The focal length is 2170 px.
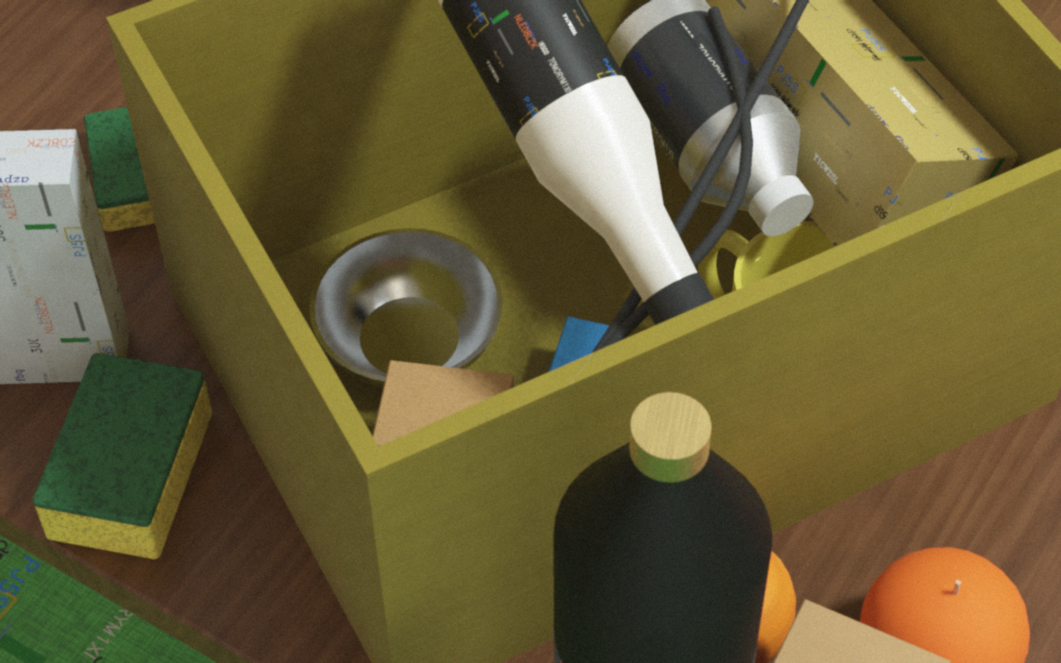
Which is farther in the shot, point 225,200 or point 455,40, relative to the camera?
point 455,40

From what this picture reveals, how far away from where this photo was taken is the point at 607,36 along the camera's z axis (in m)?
1.247

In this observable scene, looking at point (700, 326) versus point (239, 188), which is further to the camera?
point (239, 188)

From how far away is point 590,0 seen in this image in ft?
3.990

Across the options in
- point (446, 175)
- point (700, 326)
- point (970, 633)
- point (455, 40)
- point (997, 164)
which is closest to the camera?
point (700, 326)

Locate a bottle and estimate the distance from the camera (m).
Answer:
(582, 134), 1.005 m

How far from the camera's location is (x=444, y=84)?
3.967 feet

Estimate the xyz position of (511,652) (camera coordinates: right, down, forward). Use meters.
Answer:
(-0.010, 0.162, 1.097)

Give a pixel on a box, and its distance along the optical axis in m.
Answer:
[867, 113], 1.080 m

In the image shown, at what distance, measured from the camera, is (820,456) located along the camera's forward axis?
1.102 m

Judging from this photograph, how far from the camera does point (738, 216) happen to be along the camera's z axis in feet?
4.153

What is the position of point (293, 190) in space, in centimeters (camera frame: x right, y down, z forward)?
(-13.2, -7.9, 121.3)

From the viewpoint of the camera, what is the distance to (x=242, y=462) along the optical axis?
1173 millimetres

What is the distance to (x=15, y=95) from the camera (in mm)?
1332

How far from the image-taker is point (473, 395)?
3.656ft

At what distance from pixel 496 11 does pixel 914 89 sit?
0.767 feet

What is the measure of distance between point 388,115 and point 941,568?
39.6cm

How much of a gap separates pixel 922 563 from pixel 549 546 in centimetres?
18.2

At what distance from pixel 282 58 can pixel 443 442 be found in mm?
300
